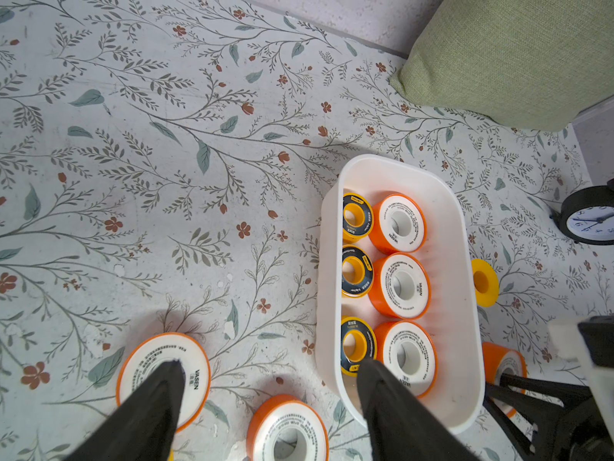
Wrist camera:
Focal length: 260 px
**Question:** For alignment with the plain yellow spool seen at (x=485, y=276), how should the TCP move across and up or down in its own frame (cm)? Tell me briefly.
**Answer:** Go 27.2 cm to the right and 11.6 cm down.

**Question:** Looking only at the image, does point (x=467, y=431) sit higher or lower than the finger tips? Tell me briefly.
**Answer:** In the image, point (x=467, y=431) appears lower than the finger tips.

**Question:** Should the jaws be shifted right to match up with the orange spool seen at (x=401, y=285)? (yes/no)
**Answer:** yes

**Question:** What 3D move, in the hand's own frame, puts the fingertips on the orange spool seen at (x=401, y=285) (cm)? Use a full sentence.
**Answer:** The gripper should go 15.0 cm to the right, 11.1 cm down and 18.7 cm forward.

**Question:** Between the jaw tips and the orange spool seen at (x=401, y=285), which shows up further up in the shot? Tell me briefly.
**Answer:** In the shot, the orange spool seen at (x=401, y=285) appears further up.

